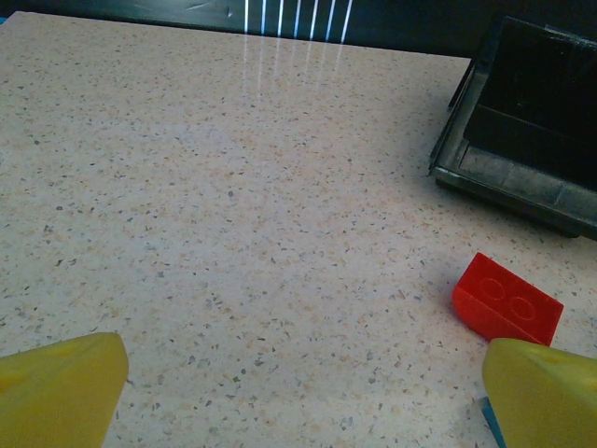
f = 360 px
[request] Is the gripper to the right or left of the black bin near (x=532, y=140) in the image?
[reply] left
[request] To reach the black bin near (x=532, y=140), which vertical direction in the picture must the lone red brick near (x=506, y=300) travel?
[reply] up
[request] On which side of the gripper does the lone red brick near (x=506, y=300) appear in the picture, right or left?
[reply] right
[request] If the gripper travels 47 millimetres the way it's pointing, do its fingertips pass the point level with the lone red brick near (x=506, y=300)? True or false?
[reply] false
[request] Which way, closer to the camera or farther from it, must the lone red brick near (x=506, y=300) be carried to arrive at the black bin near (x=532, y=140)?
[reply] farther
